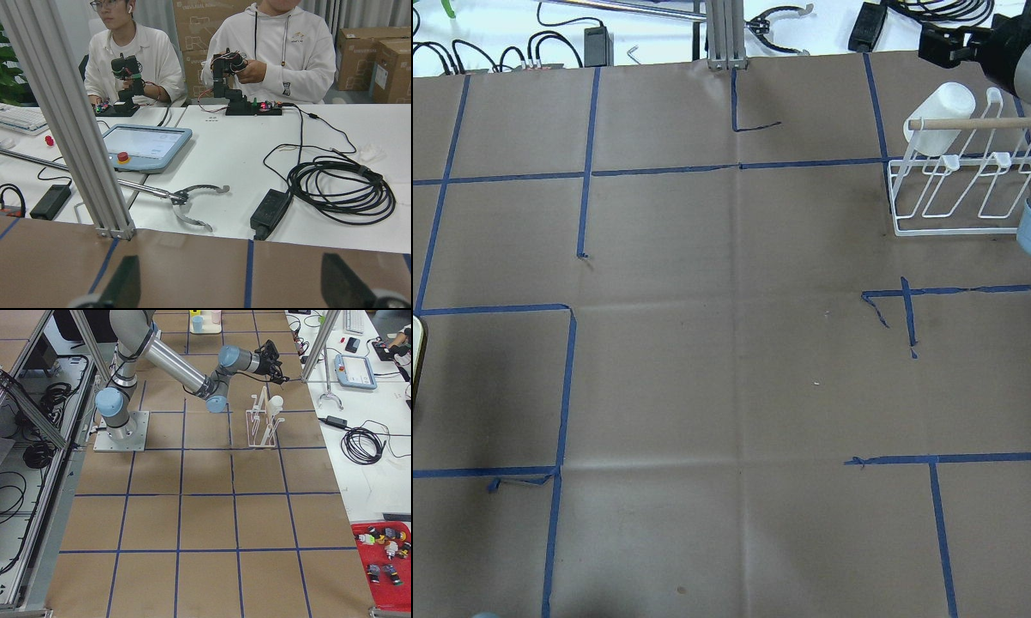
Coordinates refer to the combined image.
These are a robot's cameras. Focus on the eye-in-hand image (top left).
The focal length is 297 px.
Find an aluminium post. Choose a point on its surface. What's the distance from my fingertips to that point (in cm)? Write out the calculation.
Where the fingertips would meet: pixel (229, 263), depth ≈ 16.0 cm
Aluminium post: pixel (71, 128), depth ≈ 41.2 cm
Forward = object depth - fingertip depth = 41.2 - 16.0 = 25.2 cm
Right of the fingertips ≈ -20.1 cm
Down from the fingertips ≈ -9.3 cm
Distance = sqrt(forward^2 + right^2 + down^2) = sqrt(25.2^2 + (-20.1)^2 + (-9.3)^2) = 33.5 cm
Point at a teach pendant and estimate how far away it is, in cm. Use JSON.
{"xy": [144, 144], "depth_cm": 88.3}
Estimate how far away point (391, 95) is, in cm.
225.3
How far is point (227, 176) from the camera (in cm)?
77.7
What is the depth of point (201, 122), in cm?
103.1
